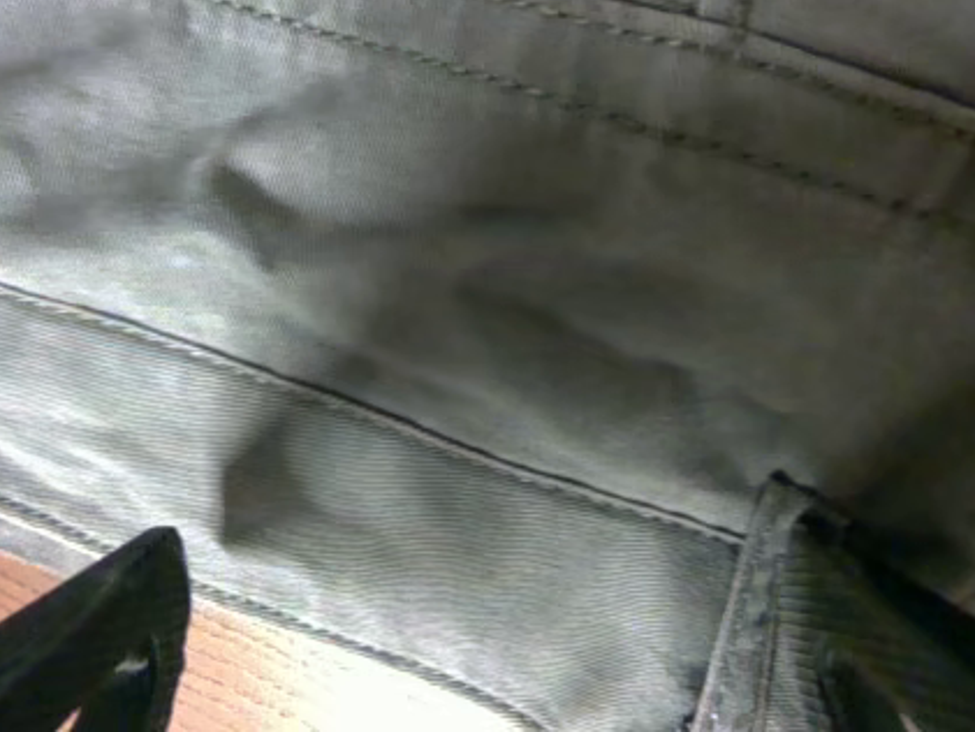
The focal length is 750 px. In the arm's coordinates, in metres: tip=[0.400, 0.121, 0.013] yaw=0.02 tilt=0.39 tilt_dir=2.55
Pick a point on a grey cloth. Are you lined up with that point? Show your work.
Grey cloth: at (374, 258)
Going straight down, the gripper lands at: (530, 497)
Gap right in the picture ≈ -0.022 m
Gap up in the picture ≈ 0.038 m
Picture right, in the arm's axes = (cos(yaw), sin(yaw)) = (cos(0.02), sin(0.02)) = (1.000, 0.020)
Picture up, in the arm's axes = (-sin(yaw), cos(yaw)) = (-0.020, 1.000)
Move = gap right × picture right + gap up × picture up = -0.022 × (1.000, 0.020) + 0.038 × (-0.020, 1.000) = (-0.023, 0.038) m
Goal = tip + move = (0.400, 0.121) + (-0.023, 0.038) = (0.377, 0.159) m
Distance to move = √((-0.023)² + 0.038²) = 0.044 m
Lined up (within 0.02 m)? 0.044 ≥ 0.02, so no
